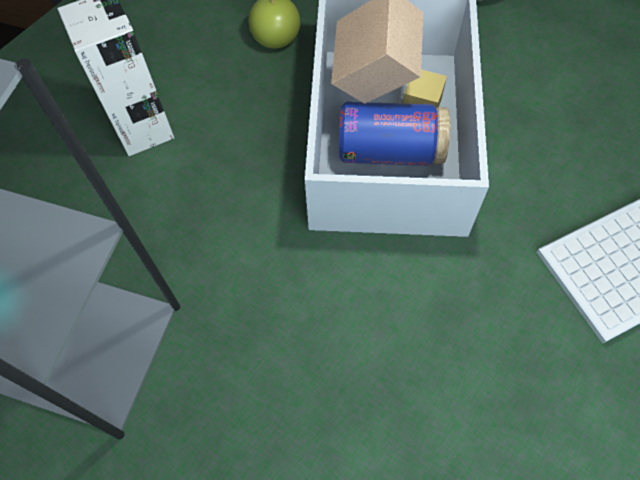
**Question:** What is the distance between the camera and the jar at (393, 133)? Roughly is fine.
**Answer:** 78 centimetres

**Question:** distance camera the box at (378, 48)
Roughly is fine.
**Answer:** 72 centimetres

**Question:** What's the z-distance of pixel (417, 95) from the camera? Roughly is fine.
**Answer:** 84 centimetres

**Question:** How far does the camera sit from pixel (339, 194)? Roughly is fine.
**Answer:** 73 centimetres

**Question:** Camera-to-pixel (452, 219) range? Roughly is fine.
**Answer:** 76 centimetres

